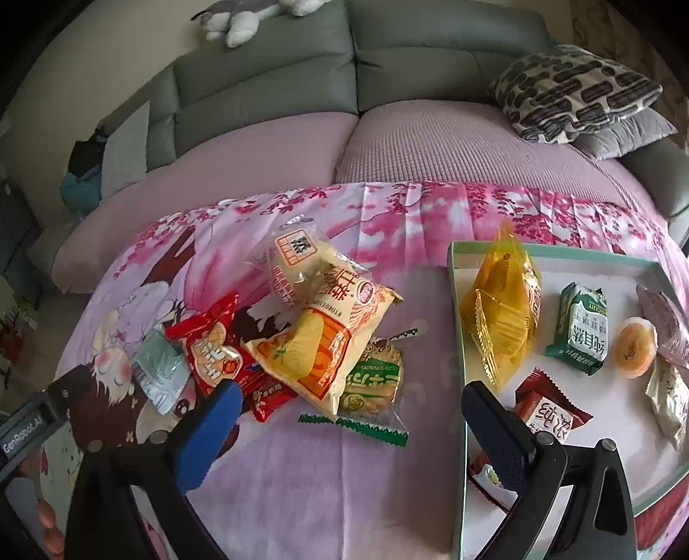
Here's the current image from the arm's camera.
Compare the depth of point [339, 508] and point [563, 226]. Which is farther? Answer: Point [563, 226]
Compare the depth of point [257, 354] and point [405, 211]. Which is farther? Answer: Point [405, 211]
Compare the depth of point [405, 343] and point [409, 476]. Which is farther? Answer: Point [405, 343]
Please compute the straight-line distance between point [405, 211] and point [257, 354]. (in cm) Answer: 22.2cm
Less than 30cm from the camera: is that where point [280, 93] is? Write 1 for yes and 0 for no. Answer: 0
